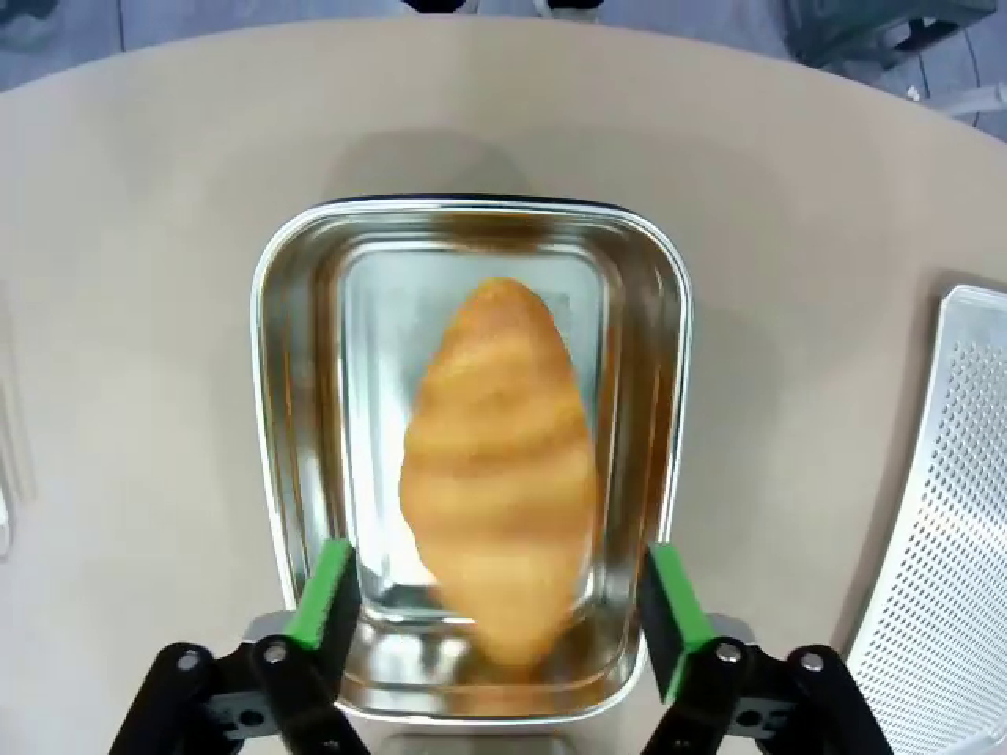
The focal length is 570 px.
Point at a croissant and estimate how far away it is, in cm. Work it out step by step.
Location: (501, 463)
Opposite edges: (399, 501), (593, 453)
Apparent span = sqrt((593 - 399)**2 + (501 - 453)**2) = 200 px
True span ~ 6.6 cm
Distance = focal length * true span / apparent span = 570 * 6.6 / 200 = 18.8 cm
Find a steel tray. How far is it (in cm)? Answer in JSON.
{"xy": [301, 474], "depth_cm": 18.7}
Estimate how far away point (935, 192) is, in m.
0.199
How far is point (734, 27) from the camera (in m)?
0.912
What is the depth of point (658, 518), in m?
0.176
